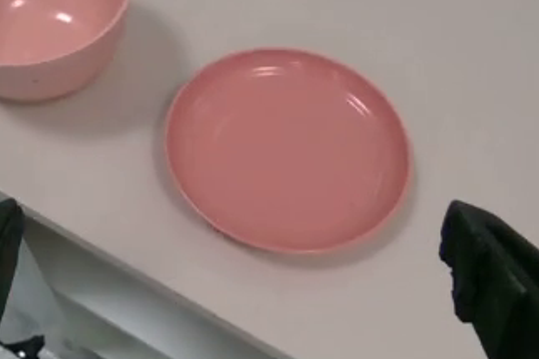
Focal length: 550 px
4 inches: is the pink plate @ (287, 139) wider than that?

Yep

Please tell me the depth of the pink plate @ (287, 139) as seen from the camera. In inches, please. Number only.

15.7

